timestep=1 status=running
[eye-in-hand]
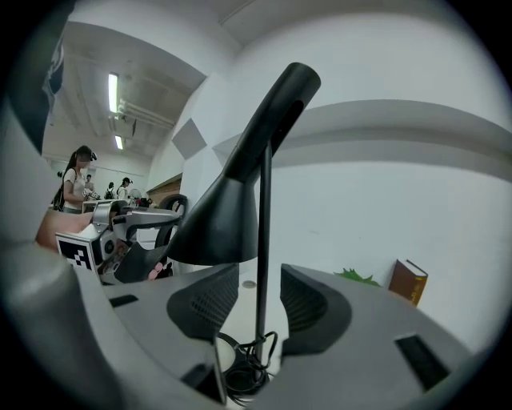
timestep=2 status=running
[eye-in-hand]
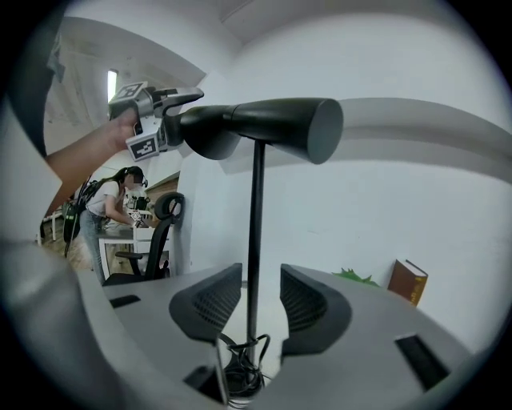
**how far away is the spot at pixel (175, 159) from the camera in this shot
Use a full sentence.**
The spot at pixel (175, 159) appears at a camera distance of 123.1 cm.

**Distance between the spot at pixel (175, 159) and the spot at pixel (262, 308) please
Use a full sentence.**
The distance from the spot at pixel (175, 159) to the spot at pixel (262, 308) is 162.7 cm.

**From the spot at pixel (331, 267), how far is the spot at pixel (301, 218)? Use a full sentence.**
The straight-line distance between the spot at pixel (331, 267) and the spot at pixel (301, 218) is 21.6 cm.

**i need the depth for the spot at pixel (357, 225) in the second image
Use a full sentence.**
The camera is separated from the spot at pixel (357, 225) in the second image by 34.6 cm.

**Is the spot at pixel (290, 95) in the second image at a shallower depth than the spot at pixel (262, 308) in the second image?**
Yes.

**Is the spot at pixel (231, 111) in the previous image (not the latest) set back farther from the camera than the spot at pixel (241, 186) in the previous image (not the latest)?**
Yes.

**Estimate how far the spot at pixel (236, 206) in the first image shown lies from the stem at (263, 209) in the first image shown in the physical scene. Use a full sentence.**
The stem at (263, 209) in the first image shown and the spot at pixel (236, 206) in the first image shown sit about 3.0 cm from each other.

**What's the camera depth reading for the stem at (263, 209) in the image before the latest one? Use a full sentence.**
In camera coordinates, the stem at (263, 209) in the image before the latest one has a depth of 11.4 cm.

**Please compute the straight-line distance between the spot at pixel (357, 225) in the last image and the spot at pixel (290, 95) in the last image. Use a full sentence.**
The distance separating the spot at pixel (357, 225) in the last image and the spot at pixel (290, 95) in the last image is roughly 54.0 cm.

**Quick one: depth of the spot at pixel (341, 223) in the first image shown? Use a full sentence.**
The spot at pixel (341, 223) in the first image shown lies at roughly 38.3 cm from the camera.

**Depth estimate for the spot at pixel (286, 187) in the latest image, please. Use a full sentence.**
The spot at pixel (286, 187) in the latest image lies at roughly 52.1 cm from the camera.

